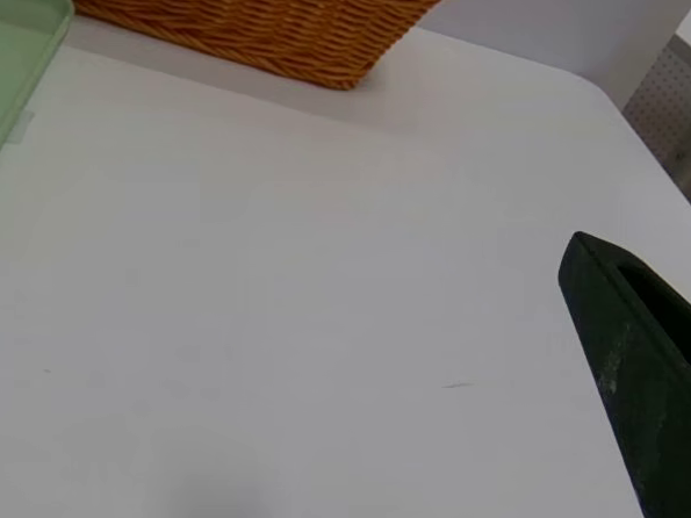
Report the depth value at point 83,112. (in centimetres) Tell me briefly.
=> Roughly 35.8 centimetres.
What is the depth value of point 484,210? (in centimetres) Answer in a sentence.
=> Its depth is about 42.1 centimetres.
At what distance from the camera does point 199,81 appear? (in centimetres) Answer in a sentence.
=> Point 199,81 sits about 42.6 centimetres away.
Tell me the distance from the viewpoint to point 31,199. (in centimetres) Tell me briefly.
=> Maybe 29.2 centimetres.
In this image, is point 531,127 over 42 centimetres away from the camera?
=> Yes
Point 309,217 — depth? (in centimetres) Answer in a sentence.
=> The camera is 35.6 centimetres from point 309,217.
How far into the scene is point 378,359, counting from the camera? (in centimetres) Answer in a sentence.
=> I'd say 29.4 centimetres.
